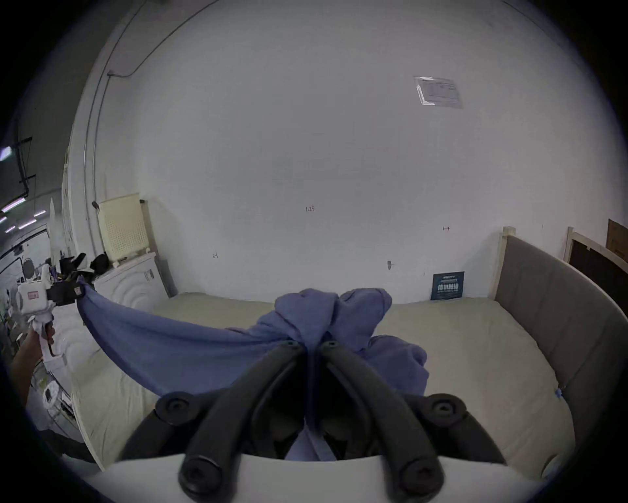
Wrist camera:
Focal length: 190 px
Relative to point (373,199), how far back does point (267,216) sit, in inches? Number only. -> 5.6
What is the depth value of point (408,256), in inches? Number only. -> 30.3
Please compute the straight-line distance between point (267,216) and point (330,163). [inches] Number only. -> 15.3
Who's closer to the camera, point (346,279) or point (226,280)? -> point (346,279)
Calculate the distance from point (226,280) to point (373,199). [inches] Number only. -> 37.6
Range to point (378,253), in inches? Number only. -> 31.6
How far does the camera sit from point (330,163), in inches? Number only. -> 28.9
